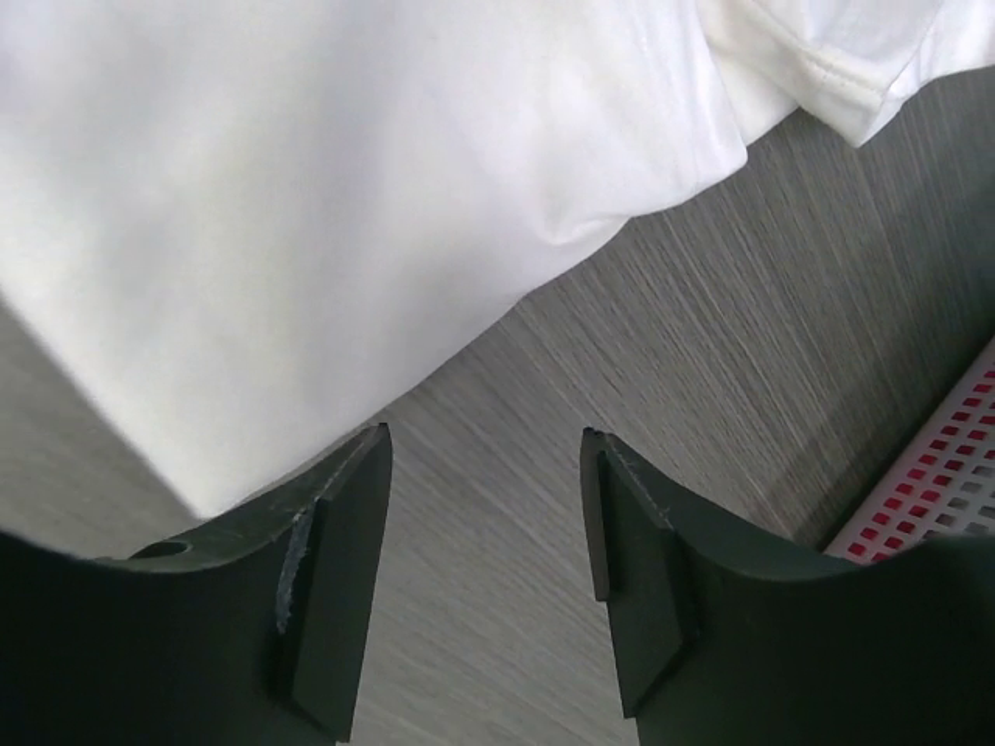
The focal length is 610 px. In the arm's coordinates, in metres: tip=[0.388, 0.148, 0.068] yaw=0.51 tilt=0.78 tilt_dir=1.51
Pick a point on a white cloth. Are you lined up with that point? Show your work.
White cloth: at (271, 205)
Going straight down, the gripper lands at: (411, 391)
Offset right in the picture: about -0.040 m
Offset up in the picture: about 0.057 m
Picture right, in the arm's axes = (cos(yaw), sin(yaw)) = (cos(0.51), sin(0.51)) = (0.873, 0.488)
Picture up, in the arm's axes = (-sin(yaw), cos(yaw)) = (-0.488, 0.873)
Move = offset right * picture right + offset up * picture up = -0.040 * (0.873, 0.488) + 0.057 * (-0.488, 0.873) = (-0.063, 0.030) m
New position = tip + move = (0.388, 0.148) + (-0.063, 0.030) = (0.325, 0.178) m
Length of the move = sqrt((-0.063)^2 + 0.030^2) = 0.070 m
Lined up (within 0.02 m)? 0.070 >= 0.02, so no
